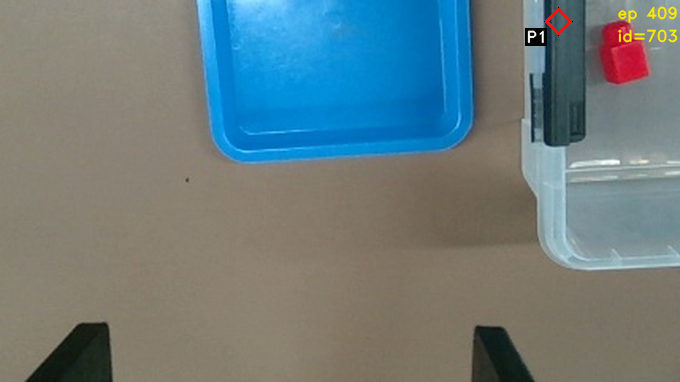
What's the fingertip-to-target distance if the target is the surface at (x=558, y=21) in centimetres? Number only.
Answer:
36.5
